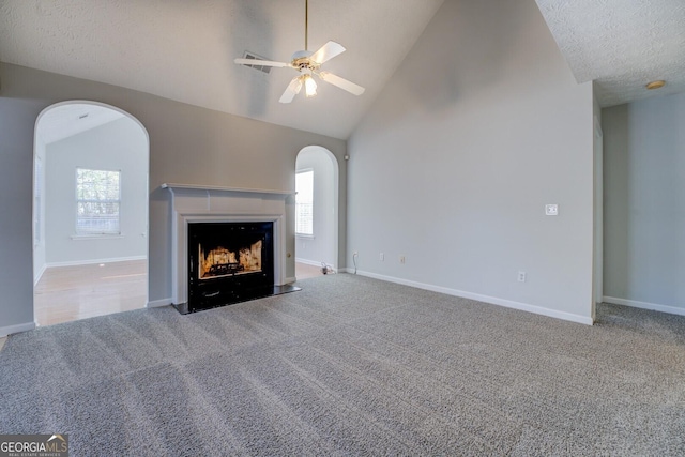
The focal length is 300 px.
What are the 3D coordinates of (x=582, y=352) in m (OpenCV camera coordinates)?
(2.01, 1.04, 2.52)

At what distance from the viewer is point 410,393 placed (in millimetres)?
1942

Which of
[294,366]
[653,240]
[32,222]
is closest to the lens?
[294,366]

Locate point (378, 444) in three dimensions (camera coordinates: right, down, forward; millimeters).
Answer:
(179, 1082, 1508)

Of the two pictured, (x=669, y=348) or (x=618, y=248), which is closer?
(x=669, y=348)

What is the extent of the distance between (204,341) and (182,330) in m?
0.45

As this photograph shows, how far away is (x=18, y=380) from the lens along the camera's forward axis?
2070 millimetres

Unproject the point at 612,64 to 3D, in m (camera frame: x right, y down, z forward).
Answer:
(2.51, -1.52, 2.80)

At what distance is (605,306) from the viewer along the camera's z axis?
3781 mm

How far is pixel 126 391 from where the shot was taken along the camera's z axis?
1.95 metres

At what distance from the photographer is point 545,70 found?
11.1 ft

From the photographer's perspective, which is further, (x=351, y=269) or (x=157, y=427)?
(x=351, y=269)

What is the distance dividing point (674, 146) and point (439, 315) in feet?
10.9

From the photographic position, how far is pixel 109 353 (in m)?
2.49

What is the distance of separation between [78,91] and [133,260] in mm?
5671

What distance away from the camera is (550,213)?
3379 millimetres

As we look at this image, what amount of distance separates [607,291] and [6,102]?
7.06m

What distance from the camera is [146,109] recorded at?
3.63 metres

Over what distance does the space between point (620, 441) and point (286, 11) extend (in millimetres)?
4511

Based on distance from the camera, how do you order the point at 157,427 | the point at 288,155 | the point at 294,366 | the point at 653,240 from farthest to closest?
the point at 288,155 → the point at 653,240 → the point at 294,366 → the point at 157,427

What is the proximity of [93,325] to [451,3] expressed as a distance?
5.81 m

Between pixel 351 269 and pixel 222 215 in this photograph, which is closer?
pixel 222 215

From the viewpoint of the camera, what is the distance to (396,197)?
4.98 meters
